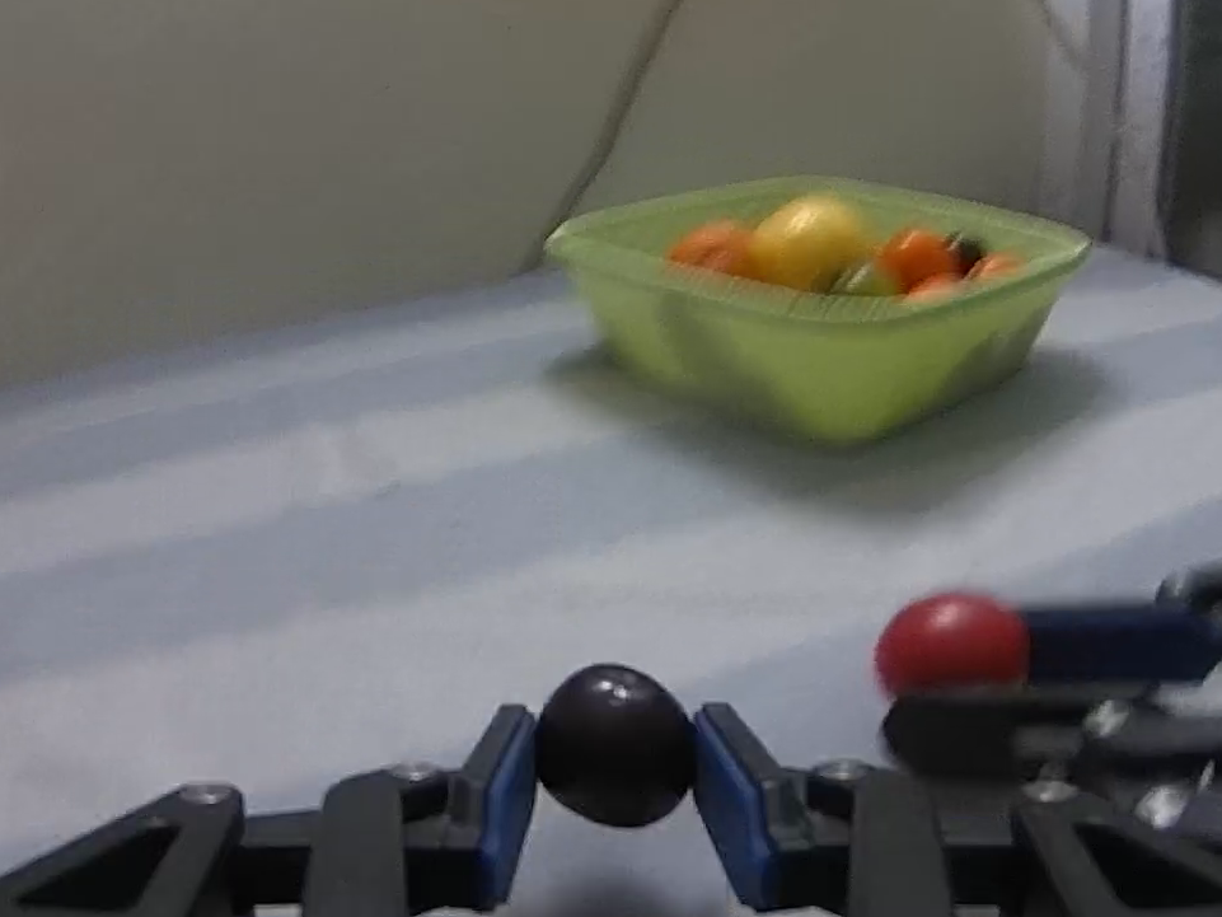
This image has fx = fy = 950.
Which direction, right or left, must x grow across the image so that the dark round fruit at column 614, row 742 gets a larger x than the yellow fruit at column 811, row 239? Return JSON.
Answer:
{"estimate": "left"}
Which direction should a lid resting on the dark round fruit at column 614, row 742 be shifted in the image to cover the yellow fruit at column 811, row 239 instead, left or right? Return JSON.
Answer:
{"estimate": "right"}
If something moved straight from the lens to each object at the same pace, which trip, to the dark round fruit at column 614, row 742 or the yellow fruit at column 811, row 239, would be quicker? Return JSON.
Answer:
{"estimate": "the dark round fruit"}
If the frame stays fixed, which way must the picture move to put the green basket at column 872, row 386 in the centre, right or left? Return JSON.
Answer:
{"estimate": "left"}
